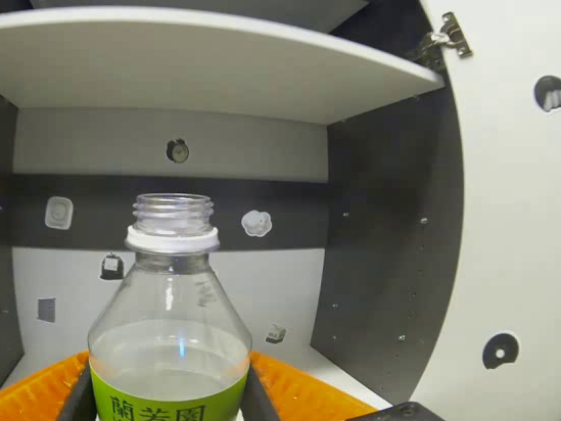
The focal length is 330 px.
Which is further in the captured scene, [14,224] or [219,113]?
[219,113]

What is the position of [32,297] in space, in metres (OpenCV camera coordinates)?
(-0.331, 0.144, 0.339)

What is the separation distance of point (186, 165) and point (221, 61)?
0.673 ft

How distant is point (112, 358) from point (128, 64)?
28.9 centimetres

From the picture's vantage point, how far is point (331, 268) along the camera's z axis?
1.738 ft

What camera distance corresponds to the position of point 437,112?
327mm

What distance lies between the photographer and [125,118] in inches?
15.89

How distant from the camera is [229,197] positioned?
18.54 inches

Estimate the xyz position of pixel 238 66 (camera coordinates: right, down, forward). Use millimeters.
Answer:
(-32, -160, 294)

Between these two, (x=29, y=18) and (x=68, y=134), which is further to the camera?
(x=68, y=134)

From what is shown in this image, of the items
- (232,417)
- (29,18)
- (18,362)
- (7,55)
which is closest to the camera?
(232,417)

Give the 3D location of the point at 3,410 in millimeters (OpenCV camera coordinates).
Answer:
(-79, 77, 57)

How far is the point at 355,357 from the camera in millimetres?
437

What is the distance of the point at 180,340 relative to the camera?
0.315 ft

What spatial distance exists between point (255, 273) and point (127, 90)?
1.137ft

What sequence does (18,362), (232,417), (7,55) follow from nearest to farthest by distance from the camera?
(232,417) → (7,55) → (18,362)

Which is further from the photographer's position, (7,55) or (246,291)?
(246,291)

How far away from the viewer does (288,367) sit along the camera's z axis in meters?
0.127

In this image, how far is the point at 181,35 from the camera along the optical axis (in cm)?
21.7

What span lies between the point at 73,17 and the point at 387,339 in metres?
0.500

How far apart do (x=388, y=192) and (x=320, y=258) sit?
18.8 cm

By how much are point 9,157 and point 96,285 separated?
0.779ft

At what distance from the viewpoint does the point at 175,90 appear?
1.145 feet
